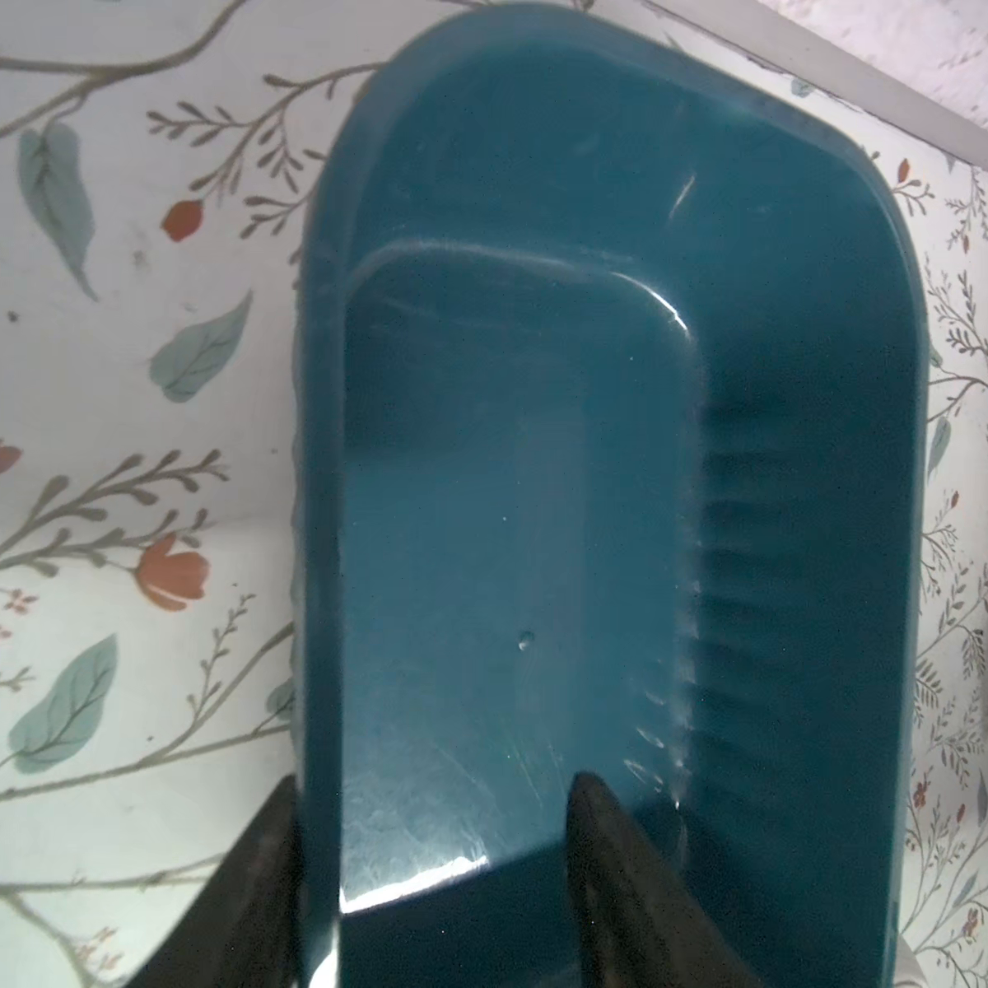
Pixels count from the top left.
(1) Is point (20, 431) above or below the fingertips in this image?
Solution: above
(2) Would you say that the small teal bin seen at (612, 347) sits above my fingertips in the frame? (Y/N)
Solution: Y
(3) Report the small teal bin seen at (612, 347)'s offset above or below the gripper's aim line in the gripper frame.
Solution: up by 5 cm
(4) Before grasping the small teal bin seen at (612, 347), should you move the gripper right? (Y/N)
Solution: Y
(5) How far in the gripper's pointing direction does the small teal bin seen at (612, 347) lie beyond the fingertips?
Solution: approx. 11 cm
